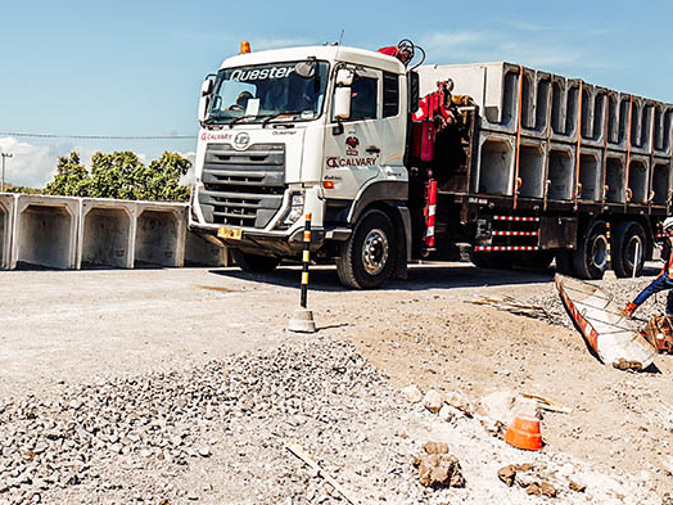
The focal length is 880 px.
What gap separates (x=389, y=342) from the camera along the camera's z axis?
8.90 metres

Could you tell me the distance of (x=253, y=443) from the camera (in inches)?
228

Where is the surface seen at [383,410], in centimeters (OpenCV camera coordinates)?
(35, 122, 703)

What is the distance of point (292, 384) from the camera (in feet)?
23.2

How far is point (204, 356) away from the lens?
7456mm

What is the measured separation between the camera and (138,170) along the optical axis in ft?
115

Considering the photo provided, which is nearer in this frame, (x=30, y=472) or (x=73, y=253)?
(x=30, y=472)

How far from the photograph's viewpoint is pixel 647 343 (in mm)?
10179

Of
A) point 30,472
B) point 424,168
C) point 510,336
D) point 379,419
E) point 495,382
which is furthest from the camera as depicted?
point 424,168

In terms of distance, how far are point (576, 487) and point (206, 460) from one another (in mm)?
2730

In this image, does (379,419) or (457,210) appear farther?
(457,210)

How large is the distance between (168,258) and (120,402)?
985 centimetres

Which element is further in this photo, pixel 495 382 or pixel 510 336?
pixel 510 336

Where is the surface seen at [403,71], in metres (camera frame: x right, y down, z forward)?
(0.98, -2.68, 12.98)

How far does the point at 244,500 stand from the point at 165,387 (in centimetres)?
151

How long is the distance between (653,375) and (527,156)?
656 cm

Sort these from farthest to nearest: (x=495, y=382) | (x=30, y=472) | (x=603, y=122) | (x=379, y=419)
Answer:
(x=603, y=122)
(x=495, y=382)
(x=379, y=419)
(x=30, y=472)

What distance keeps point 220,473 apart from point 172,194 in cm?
2882

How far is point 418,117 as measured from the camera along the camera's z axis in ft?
44.1

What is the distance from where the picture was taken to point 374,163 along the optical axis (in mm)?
12455

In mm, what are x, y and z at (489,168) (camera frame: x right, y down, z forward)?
(2527, -1408, 14848)

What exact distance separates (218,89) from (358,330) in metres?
5.09

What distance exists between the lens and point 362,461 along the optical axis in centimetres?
606
